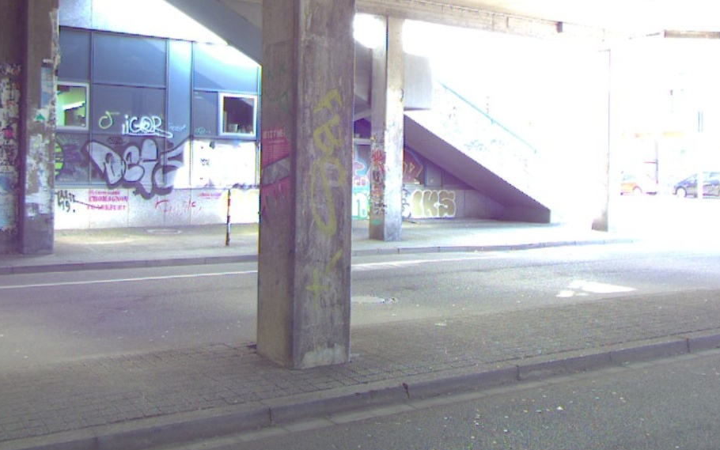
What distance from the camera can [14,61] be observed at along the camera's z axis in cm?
1174

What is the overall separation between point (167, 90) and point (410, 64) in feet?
17.7

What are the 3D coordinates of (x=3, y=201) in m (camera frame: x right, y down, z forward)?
(-5.60, -0.35, 11.82)

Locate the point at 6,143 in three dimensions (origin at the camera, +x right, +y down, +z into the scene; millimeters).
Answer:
(-5564, -1225, 11763)

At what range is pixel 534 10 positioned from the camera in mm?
18111

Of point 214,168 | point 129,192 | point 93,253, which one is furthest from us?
point 214,168

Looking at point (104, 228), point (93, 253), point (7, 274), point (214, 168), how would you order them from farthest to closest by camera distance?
point (214, 168) → point (104, 228) → point (93, 253) → point (7, 274)

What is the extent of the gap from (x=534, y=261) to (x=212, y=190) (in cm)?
810

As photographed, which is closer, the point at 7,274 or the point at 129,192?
the point at 7,274

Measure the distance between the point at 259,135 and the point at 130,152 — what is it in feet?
38.9

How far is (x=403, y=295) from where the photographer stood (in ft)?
28.9

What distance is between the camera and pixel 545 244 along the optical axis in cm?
1577

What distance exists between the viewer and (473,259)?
41.8 ft

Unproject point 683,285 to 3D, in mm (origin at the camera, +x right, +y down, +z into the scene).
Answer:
(3677, 651, 9367)

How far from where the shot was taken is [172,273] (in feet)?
34.2

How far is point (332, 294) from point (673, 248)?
29.2 ft

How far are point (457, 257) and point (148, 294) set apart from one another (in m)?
5.95

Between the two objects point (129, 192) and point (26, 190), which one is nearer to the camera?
point (26, 190)

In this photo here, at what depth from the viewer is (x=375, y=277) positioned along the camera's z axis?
10.3 metres

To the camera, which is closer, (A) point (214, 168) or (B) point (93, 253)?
(B) point (93, 253)

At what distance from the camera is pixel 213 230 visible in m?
15.6

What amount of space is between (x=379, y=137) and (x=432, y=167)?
5756mm

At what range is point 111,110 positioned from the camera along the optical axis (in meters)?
16.2
